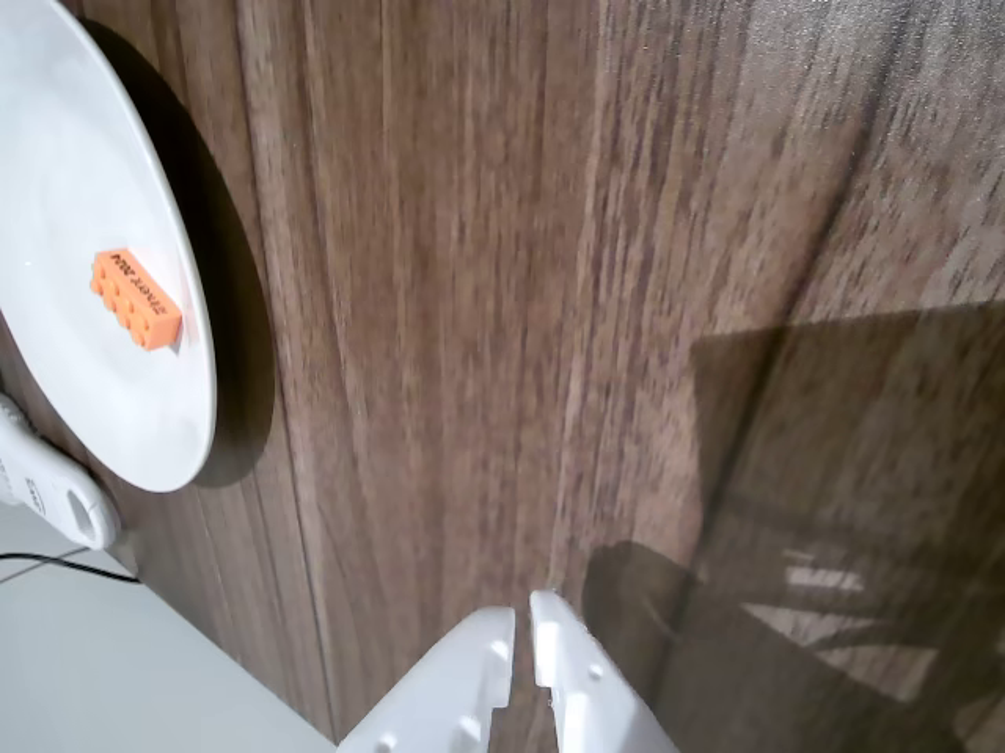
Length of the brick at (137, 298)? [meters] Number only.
0.042
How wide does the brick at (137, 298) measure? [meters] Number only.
0.018
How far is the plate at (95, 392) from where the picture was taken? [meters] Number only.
0.276
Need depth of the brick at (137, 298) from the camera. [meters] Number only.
0.202
